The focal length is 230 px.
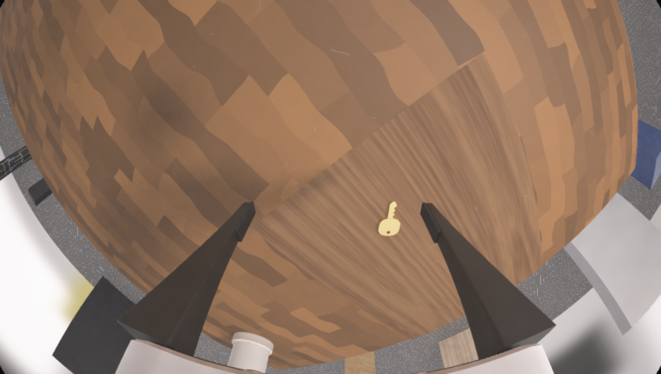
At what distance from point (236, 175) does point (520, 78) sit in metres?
0.300

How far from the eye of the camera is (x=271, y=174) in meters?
0.216

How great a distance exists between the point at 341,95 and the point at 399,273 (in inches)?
8.90

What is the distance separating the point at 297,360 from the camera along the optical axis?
459 mm

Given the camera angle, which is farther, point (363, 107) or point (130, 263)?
point (130, 263)

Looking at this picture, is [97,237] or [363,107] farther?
[97,237]

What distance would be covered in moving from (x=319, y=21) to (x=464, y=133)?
0.160m

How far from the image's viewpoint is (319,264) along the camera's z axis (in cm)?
27.3

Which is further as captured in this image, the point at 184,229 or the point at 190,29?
the point at 184,229

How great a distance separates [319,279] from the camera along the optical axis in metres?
0.287

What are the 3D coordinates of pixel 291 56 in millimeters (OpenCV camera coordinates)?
(-31, -104, 165)

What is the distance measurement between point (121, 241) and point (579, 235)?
2.008 meters

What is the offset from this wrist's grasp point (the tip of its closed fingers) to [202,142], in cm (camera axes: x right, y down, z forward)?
(-12.9, -5.6, 7.2)

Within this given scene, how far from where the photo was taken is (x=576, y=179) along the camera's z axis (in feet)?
0.658

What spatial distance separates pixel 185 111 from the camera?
187mm

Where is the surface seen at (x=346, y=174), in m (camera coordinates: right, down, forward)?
(0.015, -0.012, 0.213)

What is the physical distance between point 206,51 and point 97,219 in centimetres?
37.9

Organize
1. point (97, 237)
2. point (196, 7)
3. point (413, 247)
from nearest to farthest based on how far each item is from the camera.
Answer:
point (196, 7) < point (413, 247) < point (97, 237)

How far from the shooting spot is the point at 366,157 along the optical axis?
0.205 metres

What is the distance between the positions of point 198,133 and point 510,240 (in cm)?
40.1

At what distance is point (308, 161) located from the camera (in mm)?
209

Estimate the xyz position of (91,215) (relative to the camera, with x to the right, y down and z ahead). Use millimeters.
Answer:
(-446, 53, 268)

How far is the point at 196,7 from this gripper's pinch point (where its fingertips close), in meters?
0.210

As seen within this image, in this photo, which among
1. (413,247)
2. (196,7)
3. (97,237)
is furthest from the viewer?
(97,237)

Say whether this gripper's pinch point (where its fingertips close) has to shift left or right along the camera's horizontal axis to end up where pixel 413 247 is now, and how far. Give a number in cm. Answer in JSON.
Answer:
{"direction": "right", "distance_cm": 9.3}

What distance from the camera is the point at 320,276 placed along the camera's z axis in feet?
0.930

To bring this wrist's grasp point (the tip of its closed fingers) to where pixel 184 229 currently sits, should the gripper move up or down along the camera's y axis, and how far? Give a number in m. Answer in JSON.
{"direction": "down", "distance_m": 0.043}
